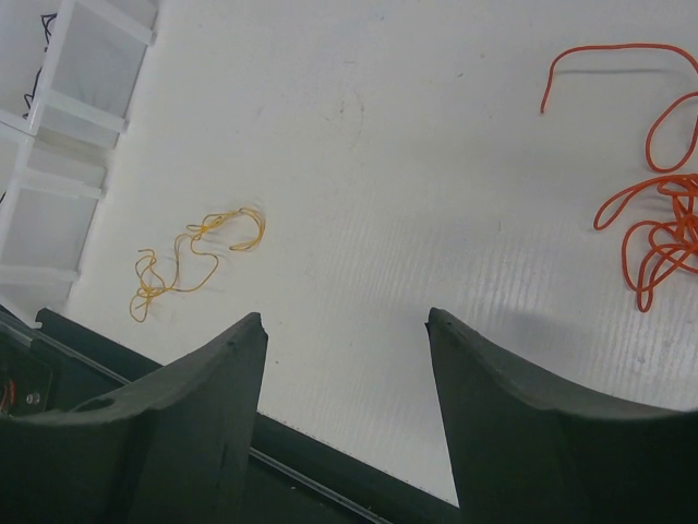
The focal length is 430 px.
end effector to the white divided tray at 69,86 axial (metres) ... 0.274
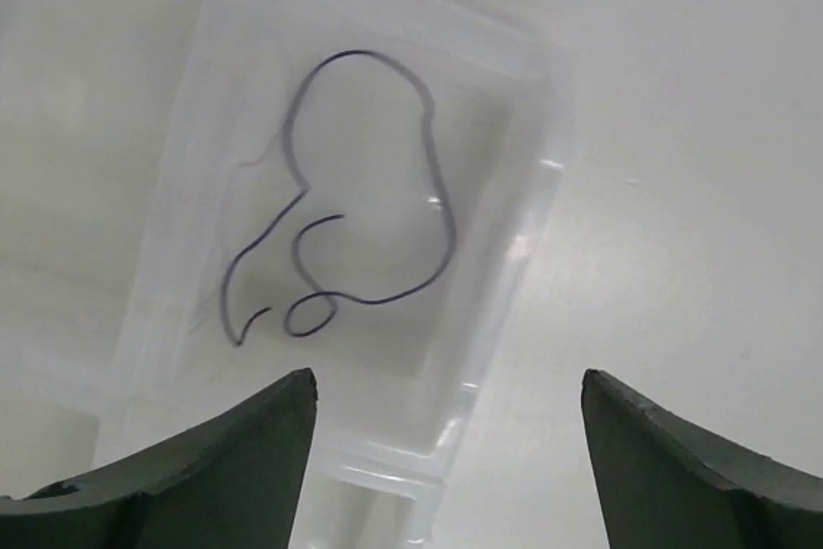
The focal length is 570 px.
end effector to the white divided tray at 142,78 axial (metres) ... 0.151
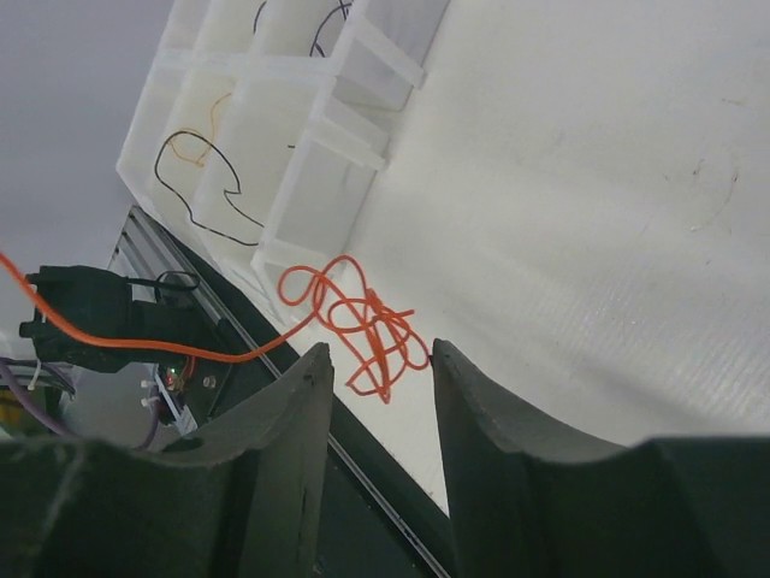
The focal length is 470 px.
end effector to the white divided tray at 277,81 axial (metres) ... 0.272
